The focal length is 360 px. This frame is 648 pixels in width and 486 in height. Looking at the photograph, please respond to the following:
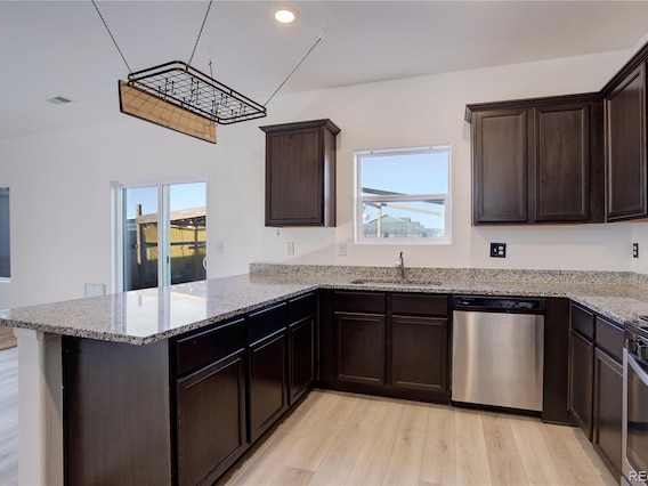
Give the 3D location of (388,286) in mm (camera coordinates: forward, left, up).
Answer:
(2693, -494, -334)

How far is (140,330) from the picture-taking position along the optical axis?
4.80 feet

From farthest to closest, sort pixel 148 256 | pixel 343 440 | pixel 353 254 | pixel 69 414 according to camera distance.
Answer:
1. pixel 148 256
2. pixel 353 254
3. pixel 343 440
4. pixel 69 414

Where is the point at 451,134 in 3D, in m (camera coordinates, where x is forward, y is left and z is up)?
(3.10, -1.13, 0.96)

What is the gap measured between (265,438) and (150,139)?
12.1 feet

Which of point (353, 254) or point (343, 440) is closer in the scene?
point (343, 440)

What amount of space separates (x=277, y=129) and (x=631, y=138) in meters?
2.61

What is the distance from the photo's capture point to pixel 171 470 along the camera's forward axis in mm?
1507

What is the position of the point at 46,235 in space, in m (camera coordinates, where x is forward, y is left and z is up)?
(5.05, 3.80, 0.10)

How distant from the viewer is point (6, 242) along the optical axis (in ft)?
18.1

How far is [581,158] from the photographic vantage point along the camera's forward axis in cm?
251

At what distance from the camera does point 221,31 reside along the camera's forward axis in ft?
8.33

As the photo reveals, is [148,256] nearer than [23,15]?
No

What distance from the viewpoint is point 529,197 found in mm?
2618

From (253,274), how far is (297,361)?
4.27ft

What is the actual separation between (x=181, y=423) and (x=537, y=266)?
2.78 metres

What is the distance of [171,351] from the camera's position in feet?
4.95

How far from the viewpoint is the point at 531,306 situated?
2394 mm

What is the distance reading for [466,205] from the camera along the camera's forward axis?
3068 millimetres

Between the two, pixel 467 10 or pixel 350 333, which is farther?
pixel 350 333

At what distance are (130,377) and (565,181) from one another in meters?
2.96

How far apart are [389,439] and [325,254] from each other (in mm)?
1749

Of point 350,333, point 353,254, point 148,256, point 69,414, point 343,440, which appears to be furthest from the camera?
point 148,256
